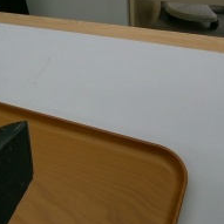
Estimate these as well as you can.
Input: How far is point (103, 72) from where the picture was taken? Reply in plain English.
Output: The camera is separated from point (103, 72) by 14.4 inches.
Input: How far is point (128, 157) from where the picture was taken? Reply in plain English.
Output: The camera is separated from point (128, 157) by 9.7 inches.
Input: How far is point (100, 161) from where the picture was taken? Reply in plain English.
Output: The camera is separated from point (100, 161) by 9.7 inches.
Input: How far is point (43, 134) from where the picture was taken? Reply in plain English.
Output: The camera is separated from point (43, 134) by 11.0 inches.
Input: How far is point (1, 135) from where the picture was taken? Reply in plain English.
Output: The camera is separated from point (1, 135) by 3.1 inches.
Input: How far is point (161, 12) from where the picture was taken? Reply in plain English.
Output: The camera is separated from point (161, 12) by 74.7 inches.
